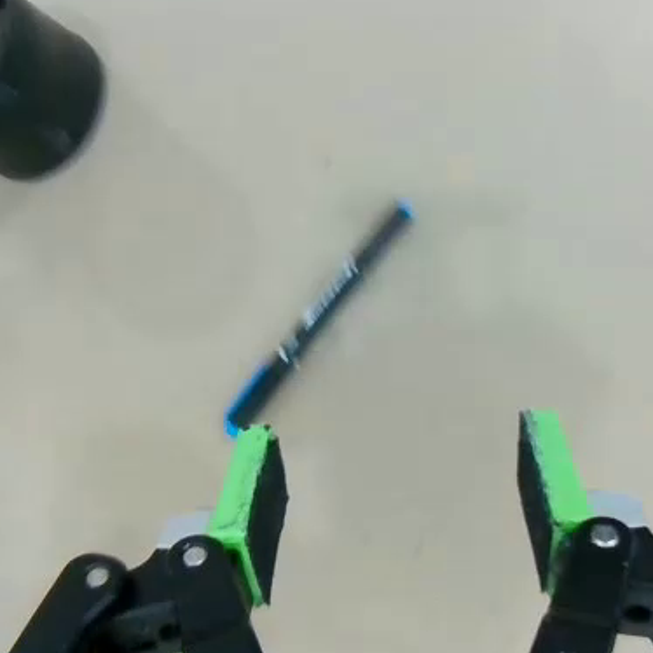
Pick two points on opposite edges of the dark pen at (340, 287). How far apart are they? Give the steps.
Physical size ~ 13.3 cm
Endpoints: (225, 432), (409, 203)
Apparent size = sqrt((409 - 225)**2 + (432 - 203)**2) = 294 px
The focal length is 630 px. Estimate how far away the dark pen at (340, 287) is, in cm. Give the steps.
Distance = focal length * physical size / apparent size = 630 * 13.3 / 294 = 28.5 cm
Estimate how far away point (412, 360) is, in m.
0.29
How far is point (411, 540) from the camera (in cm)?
29.3
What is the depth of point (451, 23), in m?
0.28
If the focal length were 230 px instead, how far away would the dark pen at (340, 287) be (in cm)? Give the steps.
Distance = focal length * physical size / apparent size = 230 * 13.3 / 294 = 10.4 cm
